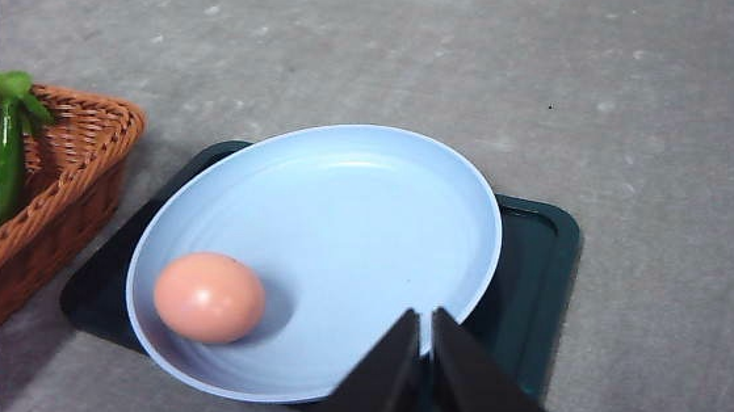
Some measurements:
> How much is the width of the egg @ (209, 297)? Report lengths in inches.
Roughly 2.0 inches
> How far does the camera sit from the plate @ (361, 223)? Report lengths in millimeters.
Roughly 361 millimeters
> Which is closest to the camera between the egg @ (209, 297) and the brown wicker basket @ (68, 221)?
The egg
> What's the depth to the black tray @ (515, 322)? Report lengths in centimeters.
Roughly 30.8 centimeters
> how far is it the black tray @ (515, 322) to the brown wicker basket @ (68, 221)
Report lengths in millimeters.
Roughly 258 millimeters
